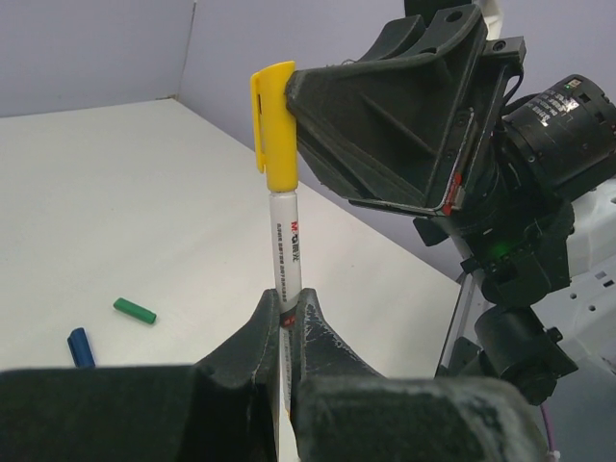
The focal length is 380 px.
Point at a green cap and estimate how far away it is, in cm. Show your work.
Pixel: (134, 311)
Edges: (115, 302), (155, 320)
Size in pixels = sqrt((155 - 115)^2 + (320 - 302)^2) = 44 px
Actual size: about 4.3 cm
Distance = focal length * actual size / size in pixels = 380 * 4.3 / 44 = 37.1 cm
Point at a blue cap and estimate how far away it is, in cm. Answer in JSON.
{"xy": [81, 347], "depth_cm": 32.7}
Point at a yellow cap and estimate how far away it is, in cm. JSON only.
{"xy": [274, 125], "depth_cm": 12.4}
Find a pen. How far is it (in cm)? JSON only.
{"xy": [288, 252], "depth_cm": 13.3}
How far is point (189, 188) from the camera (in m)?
0.587
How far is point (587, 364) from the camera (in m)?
0.623
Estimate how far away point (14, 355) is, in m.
0.310
